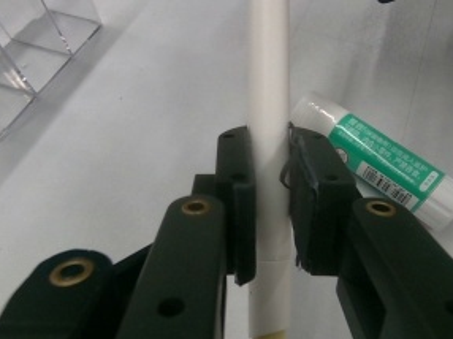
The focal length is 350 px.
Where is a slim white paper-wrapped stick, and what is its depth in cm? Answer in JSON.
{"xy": [274, 304], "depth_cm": 9.5}
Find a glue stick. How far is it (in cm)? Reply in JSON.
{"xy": [404, 178], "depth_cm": 16.5}
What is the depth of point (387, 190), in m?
0.174
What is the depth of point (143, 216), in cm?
18.5
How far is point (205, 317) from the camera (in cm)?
4.8
